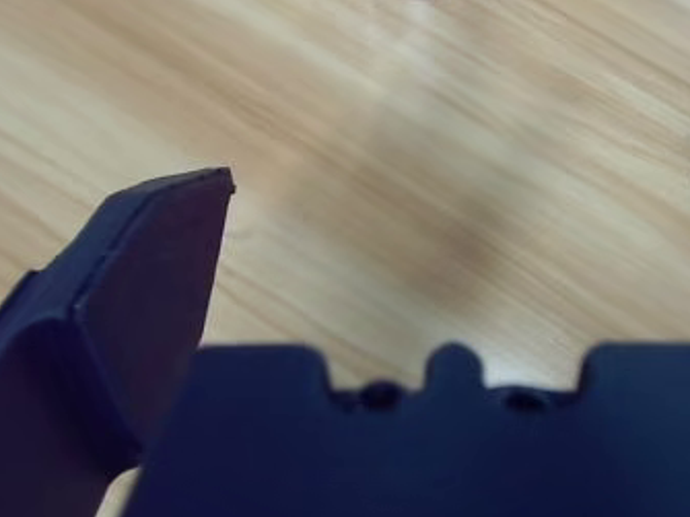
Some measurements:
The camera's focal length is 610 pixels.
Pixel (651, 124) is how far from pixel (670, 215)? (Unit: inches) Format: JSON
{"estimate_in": 2.1}
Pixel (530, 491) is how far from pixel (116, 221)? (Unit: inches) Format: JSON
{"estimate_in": 2.7}
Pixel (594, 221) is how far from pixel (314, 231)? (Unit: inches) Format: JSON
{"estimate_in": 5.9}
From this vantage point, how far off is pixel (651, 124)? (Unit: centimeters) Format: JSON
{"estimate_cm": 31.4}
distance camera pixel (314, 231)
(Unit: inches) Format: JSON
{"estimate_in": 12.9}
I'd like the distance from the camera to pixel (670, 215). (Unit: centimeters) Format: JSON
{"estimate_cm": 30.6}
